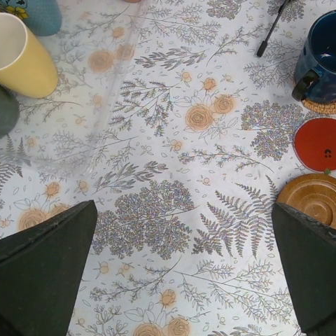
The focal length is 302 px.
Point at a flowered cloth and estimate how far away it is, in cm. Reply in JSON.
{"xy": [155, 140], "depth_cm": 43.4}
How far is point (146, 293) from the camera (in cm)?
38.9
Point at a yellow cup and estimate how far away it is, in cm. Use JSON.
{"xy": [8, 52], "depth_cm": 41.3}
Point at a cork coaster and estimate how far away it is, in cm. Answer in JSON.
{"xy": [330, 105], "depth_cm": 42.1}
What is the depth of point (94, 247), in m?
0.408
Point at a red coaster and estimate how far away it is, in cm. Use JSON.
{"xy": [326, 144], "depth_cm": 41.3}
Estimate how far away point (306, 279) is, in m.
0.108
